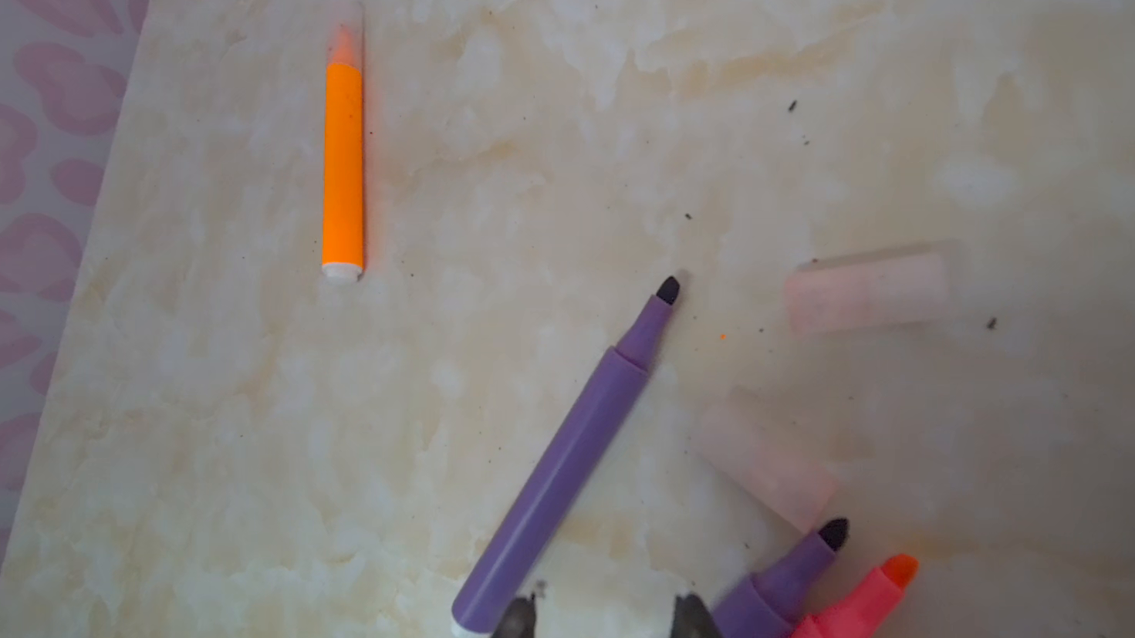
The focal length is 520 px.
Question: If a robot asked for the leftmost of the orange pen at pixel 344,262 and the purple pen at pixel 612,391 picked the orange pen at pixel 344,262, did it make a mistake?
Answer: No

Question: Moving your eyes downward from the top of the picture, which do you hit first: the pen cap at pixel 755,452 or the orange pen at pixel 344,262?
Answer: The orange pen

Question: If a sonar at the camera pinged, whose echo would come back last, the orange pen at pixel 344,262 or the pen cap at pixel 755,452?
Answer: The orange pen

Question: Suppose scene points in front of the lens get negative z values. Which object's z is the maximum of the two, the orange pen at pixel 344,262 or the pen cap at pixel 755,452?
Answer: The pen cap

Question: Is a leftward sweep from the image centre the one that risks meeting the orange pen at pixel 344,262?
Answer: Yes

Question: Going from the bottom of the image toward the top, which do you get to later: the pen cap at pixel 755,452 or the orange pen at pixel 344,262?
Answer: The orange pen

